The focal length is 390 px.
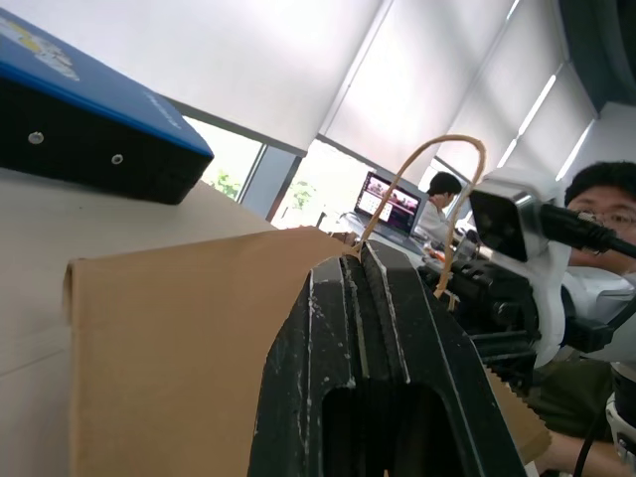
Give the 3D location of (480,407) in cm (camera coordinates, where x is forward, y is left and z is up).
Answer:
(5.6, -2.3, -2.4)

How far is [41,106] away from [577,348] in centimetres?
49.2

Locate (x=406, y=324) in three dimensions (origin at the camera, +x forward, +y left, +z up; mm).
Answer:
(63, -14, -14)

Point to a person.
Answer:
(596, 210)

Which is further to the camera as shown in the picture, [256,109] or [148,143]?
[256,109]

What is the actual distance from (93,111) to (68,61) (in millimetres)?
98

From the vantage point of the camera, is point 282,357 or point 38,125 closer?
point 282,357

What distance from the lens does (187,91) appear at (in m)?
1.045

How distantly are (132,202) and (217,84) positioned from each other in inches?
27.77

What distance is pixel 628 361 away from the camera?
11.76 inches

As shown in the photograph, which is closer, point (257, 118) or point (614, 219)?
point (614, 219)

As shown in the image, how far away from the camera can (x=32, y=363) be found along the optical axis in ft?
0.758

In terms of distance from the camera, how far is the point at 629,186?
0.859m

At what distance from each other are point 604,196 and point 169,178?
0.912 meters

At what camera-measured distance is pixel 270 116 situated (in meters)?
1.373

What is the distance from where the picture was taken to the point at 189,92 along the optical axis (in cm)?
105.2

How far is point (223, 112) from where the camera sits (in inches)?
46.53

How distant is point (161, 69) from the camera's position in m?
0.961
